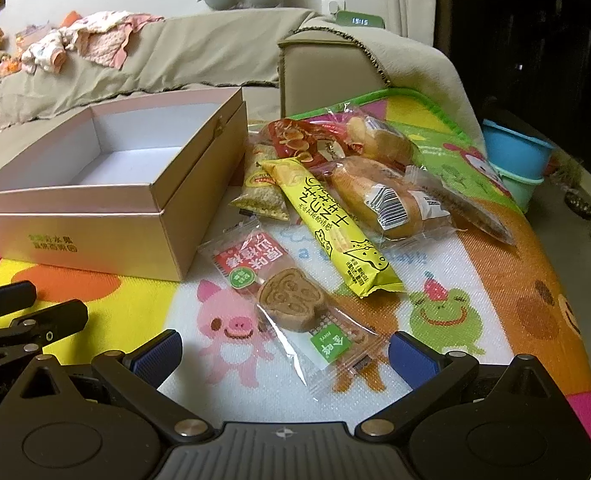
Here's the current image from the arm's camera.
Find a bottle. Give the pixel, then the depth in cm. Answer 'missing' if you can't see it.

missing

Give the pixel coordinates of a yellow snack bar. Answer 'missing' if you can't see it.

(335, 228)

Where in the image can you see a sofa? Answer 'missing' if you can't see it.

(195, 59)

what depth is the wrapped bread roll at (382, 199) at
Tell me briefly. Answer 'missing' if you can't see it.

About 19.5 cm.

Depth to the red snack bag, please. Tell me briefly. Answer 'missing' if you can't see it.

Close to 28.1 cm.

